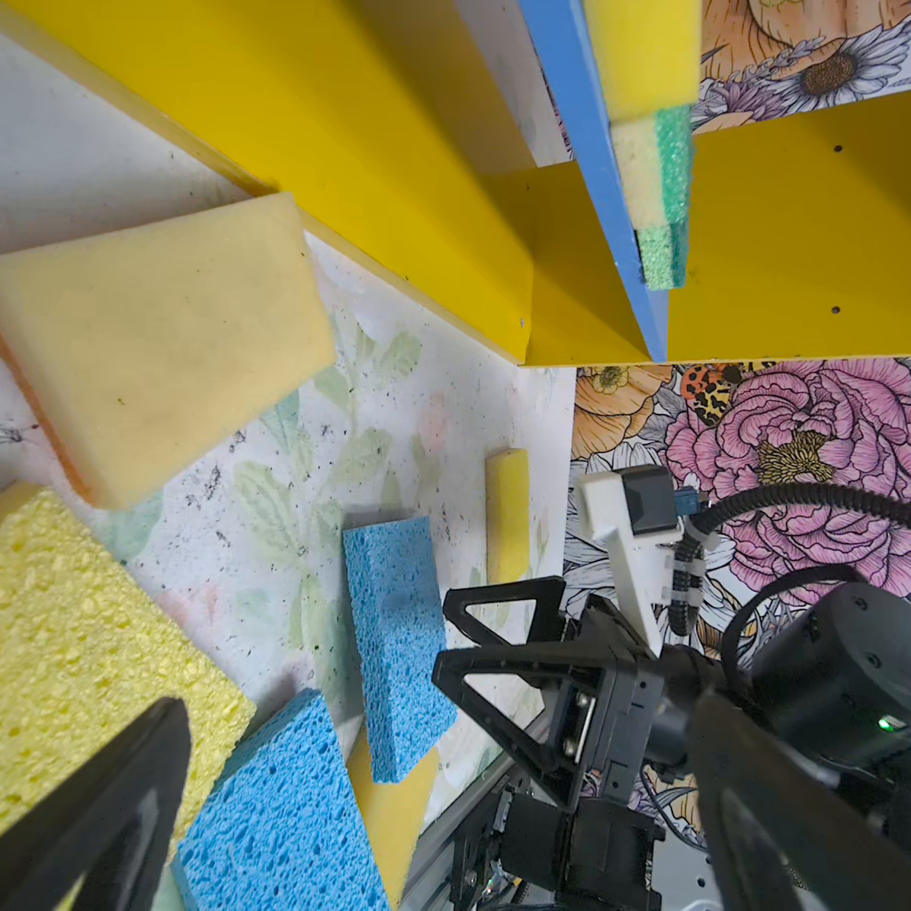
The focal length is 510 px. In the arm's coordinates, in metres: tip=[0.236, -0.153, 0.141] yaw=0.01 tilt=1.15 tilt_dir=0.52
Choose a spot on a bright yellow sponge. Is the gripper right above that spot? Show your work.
Bright yellow sponge: pixel (15, 652)
Spot straight below the gripper: (72, 627)
Gap right in the picture ≈ -0.014 m
Gap up in the picture ≈ -0.002 m
Picture right, in the arm's axes = (cos(yaw), sin(yaw)) = (cos(0.01), sin(0.01)) = (1.000, 0.010)
Picture up, in the arm's axes = (-sin(yaw), cos(yaw)) = (-0.010, 1.000)
Move = gap right * picture right + gap up * picture up = -0.014 * (1.000, 0.010) + (-0.002) * (-0.010, 1.000) = (-0.014, -0.002) m
New position = tip + move = (0.236, -0.153) + (-0.014, -0.002) = (0.222, -0.155) m
Length of the move = sqrt((-0.014)^2 + (-0.002)^2) = 0.014 m
Lined up (within 0.02 m)? 0.014 < 0.02, so yes
